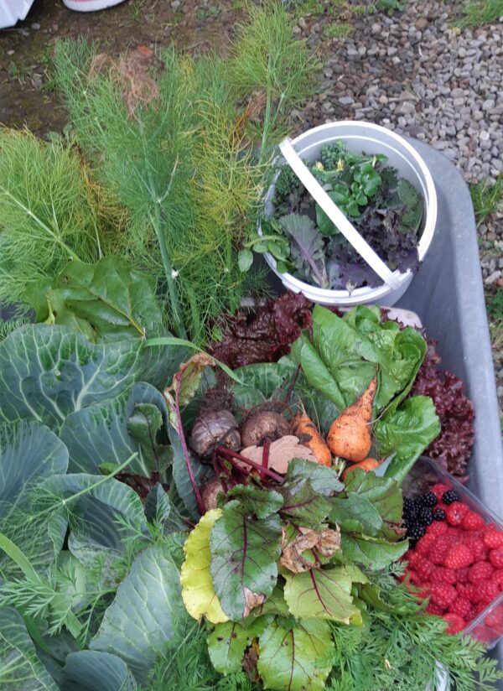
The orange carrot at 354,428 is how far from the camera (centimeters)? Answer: around 112.5 cm
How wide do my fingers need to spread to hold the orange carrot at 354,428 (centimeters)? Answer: around 4.4 cm
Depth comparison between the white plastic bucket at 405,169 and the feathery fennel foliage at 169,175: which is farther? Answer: the white plastic bucket
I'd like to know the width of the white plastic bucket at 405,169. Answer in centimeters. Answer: around 22.6 cm
